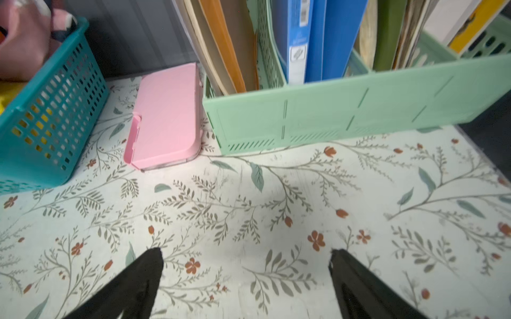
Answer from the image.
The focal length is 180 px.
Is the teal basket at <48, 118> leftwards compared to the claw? Yes.
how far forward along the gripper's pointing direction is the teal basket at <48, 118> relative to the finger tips 14.4 centimetres.
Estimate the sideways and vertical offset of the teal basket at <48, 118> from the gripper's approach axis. Left: 23.9 centimetres, up: 3.0 centimetres.
